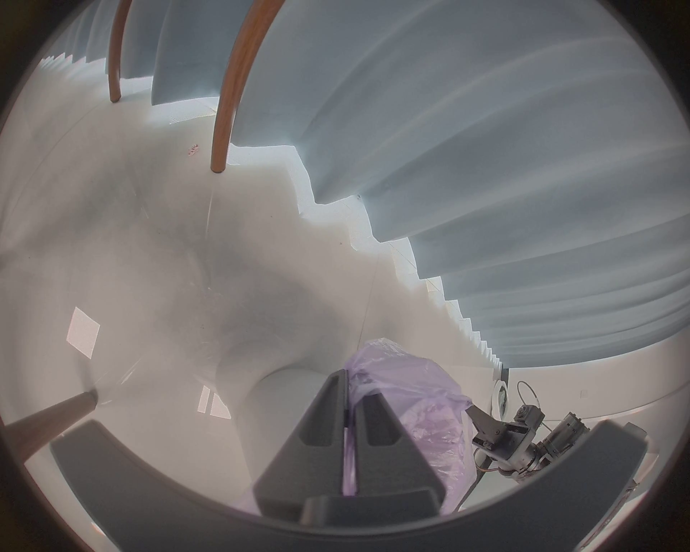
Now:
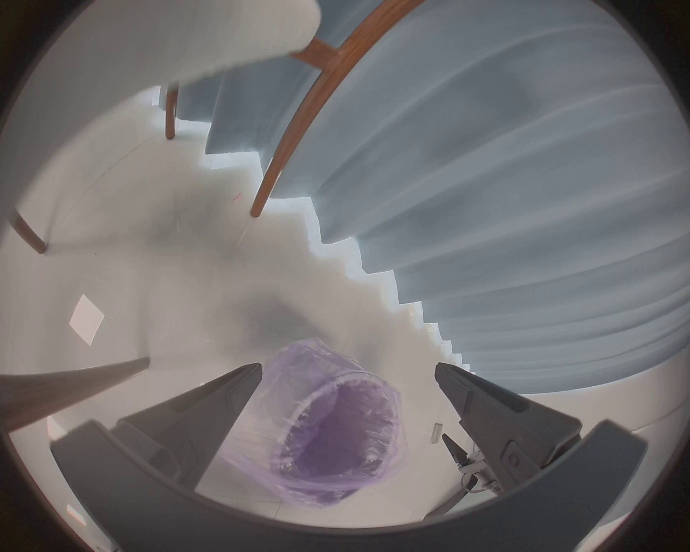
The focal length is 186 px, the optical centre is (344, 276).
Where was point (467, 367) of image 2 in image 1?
[484, 343]
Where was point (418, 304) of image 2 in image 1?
[438, 279]
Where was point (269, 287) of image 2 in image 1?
[243, 270]
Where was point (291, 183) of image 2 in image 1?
[265, 121]
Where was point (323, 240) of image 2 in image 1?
[318, 200]
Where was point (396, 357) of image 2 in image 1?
[418, 343]
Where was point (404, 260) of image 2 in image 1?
[428, 221]
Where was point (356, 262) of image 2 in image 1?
[363, 227]
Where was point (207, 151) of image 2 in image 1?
[154, 100]
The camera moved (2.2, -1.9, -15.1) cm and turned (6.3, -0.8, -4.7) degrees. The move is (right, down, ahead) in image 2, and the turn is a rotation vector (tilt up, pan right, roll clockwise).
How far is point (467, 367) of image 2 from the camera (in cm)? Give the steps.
Match in image 1: (484, 343)
Lens distortion: too large to triangulate
Estimated depth ≈ 108.8 cm
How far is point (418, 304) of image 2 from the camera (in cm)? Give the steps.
Match in image 1: (438, 279)
Lens distortion: small
With the camera's turn undone = (438, 279) rotated by (-6.3, 0.8, 4.7) degrees = (441, 308)
Parallax in x = 441 - 418 = 23 px
Pixels from centre = 441 - 344 = 97 px
Depth = (focal length * move right - pixels from centre * move ahead) / parallax = (186 * 2.2 - 97 * (-15.1)) / 23 = (409.2 - (-1464.7)) / 23 = 1873.9 / 23 = 81.5 cm
